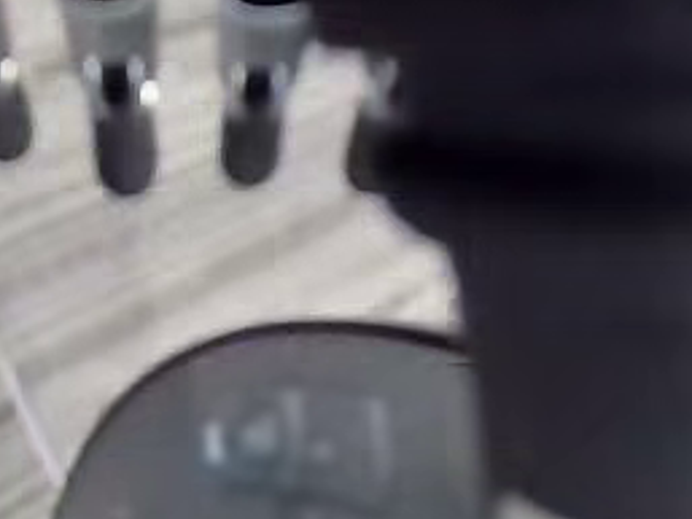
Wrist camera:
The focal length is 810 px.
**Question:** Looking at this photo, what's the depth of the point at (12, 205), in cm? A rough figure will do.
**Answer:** 60cm

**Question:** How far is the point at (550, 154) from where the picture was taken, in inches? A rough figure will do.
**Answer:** 2in

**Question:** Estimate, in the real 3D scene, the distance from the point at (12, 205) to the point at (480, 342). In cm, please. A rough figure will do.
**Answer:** 60cm

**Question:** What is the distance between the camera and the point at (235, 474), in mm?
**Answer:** 240mm

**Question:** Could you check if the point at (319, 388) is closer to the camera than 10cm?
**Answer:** no

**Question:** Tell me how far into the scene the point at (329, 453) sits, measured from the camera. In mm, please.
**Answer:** 228mm

